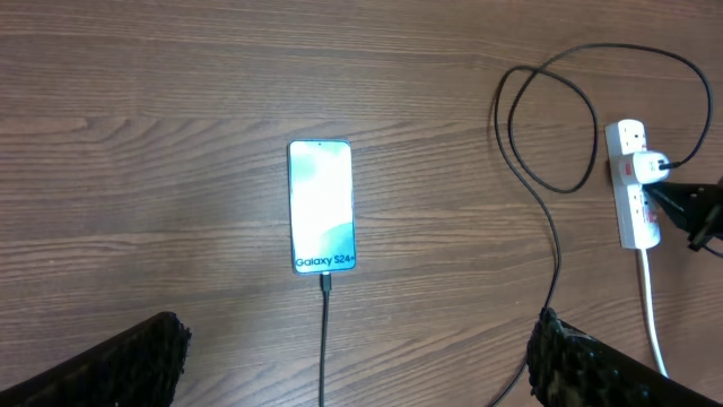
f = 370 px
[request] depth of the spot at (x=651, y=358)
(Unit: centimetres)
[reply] 60 cm
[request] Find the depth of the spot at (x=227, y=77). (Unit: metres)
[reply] 0.43 m
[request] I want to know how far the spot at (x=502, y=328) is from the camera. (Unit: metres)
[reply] 0.52 m
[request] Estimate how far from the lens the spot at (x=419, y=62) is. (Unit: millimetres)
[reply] 508 mm
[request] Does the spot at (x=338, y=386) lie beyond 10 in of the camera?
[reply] yes
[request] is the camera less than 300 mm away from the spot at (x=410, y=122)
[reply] no
